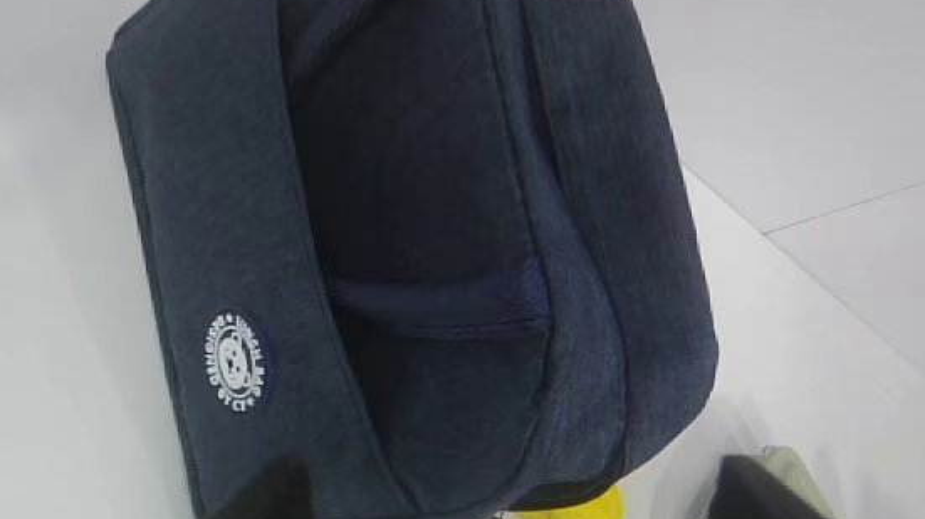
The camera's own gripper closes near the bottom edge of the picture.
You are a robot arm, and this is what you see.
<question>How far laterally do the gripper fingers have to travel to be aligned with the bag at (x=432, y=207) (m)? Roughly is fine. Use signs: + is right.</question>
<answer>-0.02</answer>
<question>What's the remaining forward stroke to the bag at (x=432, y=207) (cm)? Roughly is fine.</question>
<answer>13</answer>
